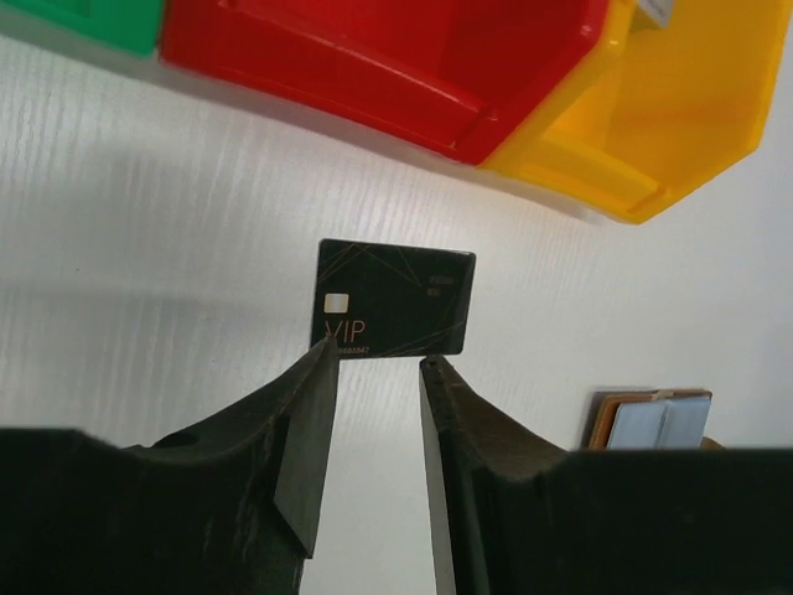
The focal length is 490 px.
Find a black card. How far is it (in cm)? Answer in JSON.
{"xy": [389, 300], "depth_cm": 22.8}
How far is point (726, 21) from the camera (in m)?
0.230
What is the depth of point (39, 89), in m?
0.147
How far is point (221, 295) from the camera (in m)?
0.188
